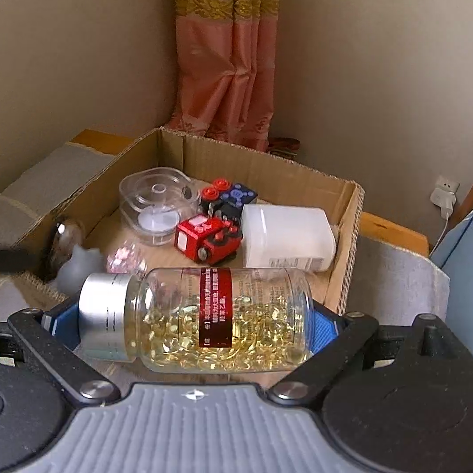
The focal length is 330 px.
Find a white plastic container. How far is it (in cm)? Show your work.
Pixel: (280, 236)
Edges: (243, 235), (335, 240)
Size in the image = √((335 - 243)² + (240 - 235)²) = 92 px
Real size ≈ 8.8 cm
Depth = focal length · real size / size in the image = 330 · 8.8 / 92 = 31.6 cm
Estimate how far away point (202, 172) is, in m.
0.408
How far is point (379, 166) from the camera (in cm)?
96.2
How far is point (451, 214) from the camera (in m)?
0.828
